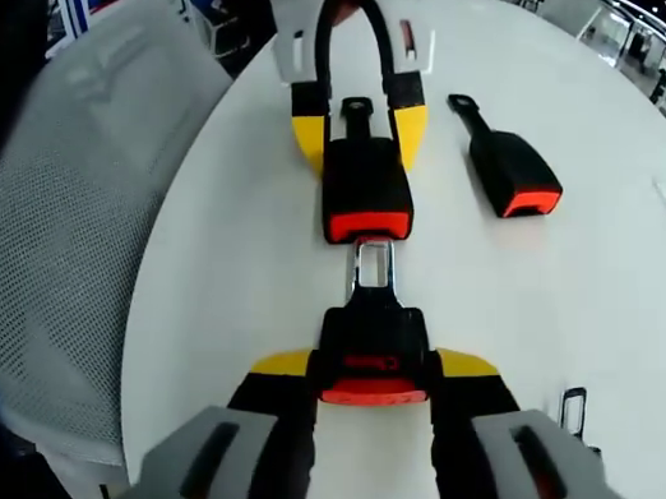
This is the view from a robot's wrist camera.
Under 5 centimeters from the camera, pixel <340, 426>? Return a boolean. False
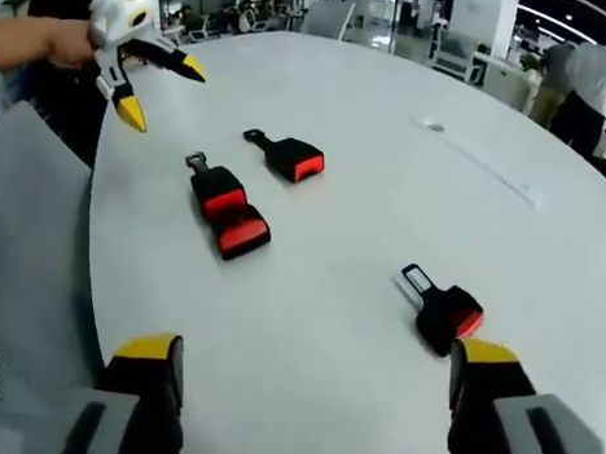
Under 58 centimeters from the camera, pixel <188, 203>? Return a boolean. True
